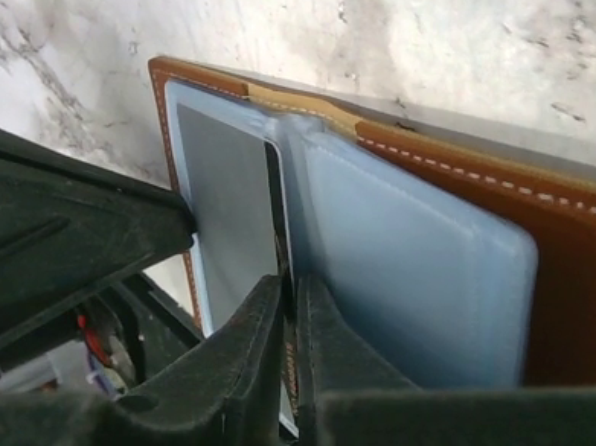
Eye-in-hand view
What is the distance between the camera and the spot at (113, 183)?
17.9 centimetres
how far apart the spot at (465, 317) and the spot at (331, 178)
3.9 centimetres
Which one is farther, camera-wise: the spot at (465, 317) or the spot at (233, 440)?
The spot at (465, 317)
How far is the spot at (244, 320) from the spot at (113, 183)?
8.8 centimetres
What distance is the spot at (244, 436) from the camera at?
7.4 centimetres
Of the spot at (515, 192) and the spot at (331, 178), which lies nearer to the camera?
The spot at (515, 192)
What's the camera's distance to the spot at (244, 320)?
10.9 centimetres
